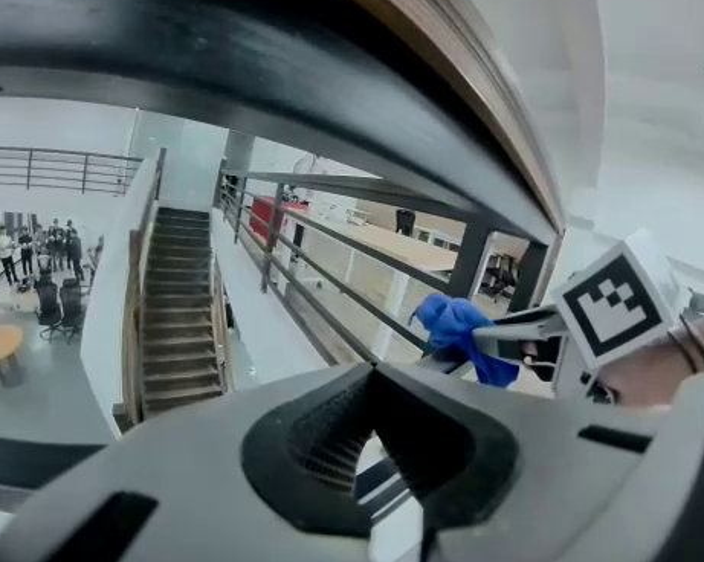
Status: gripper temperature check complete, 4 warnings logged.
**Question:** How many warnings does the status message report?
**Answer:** The status message reports 4 warnings.

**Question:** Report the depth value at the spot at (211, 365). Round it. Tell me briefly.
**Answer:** The scene depth at the spot at (211, 365) is 349 cm.

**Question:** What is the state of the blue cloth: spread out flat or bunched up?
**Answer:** Bunched up

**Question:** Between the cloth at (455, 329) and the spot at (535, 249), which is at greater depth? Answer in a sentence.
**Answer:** Of the cloth at (455, 329) and the spot at (535, 249), the more distant from the viewpoint is the spot at (535, 249).

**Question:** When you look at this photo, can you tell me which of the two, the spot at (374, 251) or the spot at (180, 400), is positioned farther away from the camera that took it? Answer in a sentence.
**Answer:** Seen from the camera, of the spot at (374, 251) and the spot at (180, 400) the further one is the spot at (180, 400).

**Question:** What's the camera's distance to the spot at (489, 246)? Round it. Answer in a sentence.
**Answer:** By my estimate, the spot at (489, 246) is 50 cm from the camera.

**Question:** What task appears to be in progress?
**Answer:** Wiping or handling a railing with a cloth

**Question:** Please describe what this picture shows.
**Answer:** The picture shows a wide-angle view from a gripper beside a metal railing, with a blue cloth, a black-and-white marker cube, a staircase and an office area with people in the background.

